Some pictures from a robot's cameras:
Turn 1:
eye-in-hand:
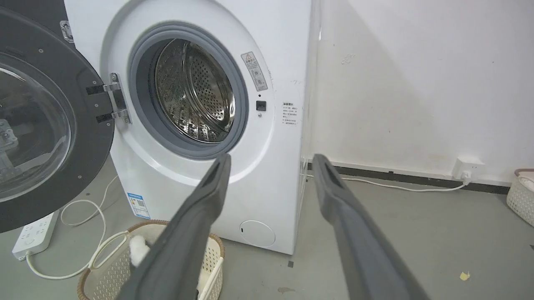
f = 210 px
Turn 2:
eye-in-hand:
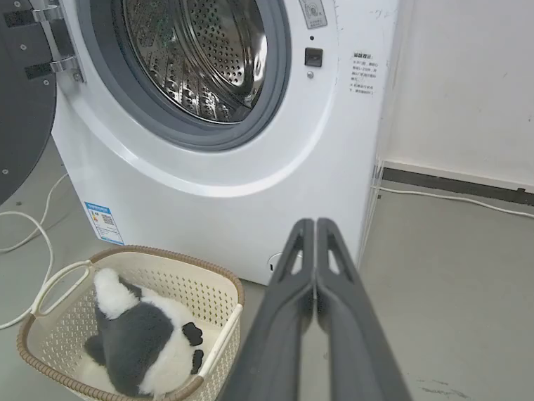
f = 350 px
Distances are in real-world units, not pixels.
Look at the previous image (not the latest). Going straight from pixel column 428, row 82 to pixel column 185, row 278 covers 1014 millimeters.
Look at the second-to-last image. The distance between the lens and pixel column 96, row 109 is 510 millimeters.
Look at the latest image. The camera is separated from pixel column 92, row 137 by 659 millimeters.
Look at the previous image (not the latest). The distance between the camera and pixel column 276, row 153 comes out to 475 millimeters.
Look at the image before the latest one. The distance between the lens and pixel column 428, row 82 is 778 millimeters.
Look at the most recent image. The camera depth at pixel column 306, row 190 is 530 millimeters.
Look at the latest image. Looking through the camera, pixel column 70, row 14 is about 554 millimeters away.
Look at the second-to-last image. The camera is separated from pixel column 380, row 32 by 749 millimeters.
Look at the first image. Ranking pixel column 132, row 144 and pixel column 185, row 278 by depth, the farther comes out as pixel column 132, row 144.
